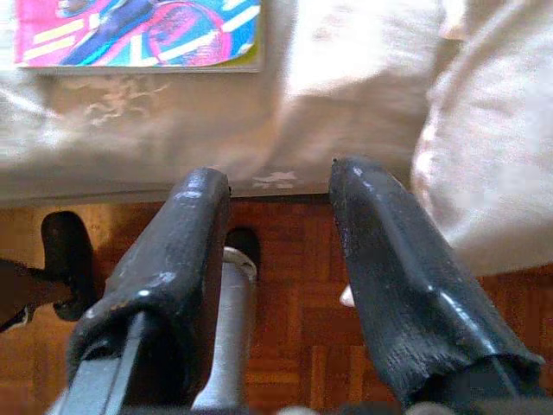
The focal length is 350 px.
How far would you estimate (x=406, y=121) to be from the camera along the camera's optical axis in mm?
208

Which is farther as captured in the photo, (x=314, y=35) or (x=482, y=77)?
(x=314, y=35)

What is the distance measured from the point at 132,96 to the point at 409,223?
0.207m

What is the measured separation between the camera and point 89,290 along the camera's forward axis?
64.8 cm

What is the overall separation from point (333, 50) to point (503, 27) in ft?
0.293

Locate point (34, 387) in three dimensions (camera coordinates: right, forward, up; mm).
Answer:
(-480, 701, -371)

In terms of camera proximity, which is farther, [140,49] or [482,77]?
[140,49]

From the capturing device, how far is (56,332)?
2.287 feet

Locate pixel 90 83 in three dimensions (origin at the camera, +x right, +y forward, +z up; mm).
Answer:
(-115, 217, 76)

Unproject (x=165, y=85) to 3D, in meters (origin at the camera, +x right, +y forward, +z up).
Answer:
(-0.068, 0.218, 0.075)

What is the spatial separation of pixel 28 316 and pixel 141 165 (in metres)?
0.401

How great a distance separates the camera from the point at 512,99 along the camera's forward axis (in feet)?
0.467

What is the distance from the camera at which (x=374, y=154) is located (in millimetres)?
223

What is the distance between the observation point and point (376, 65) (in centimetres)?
20.4

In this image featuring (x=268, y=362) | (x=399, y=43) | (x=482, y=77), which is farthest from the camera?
(x=268, y=362)

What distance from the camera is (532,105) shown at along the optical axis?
138mm

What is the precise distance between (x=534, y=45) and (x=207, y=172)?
0.142 meters

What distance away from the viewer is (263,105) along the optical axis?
0.222 meters

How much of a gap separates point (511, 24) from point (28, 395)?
0.937 m

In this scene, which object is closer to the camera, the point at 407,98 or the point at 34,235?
the point at 407,98

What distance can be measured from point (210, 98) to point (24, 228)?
67.2 centimetres

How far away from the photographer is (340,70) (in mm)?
208

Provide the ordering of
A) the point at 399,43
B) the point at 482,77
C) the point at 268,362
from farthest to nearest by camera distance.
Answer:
the point at 268,362 > the point at 399,43 > the point at 482,77
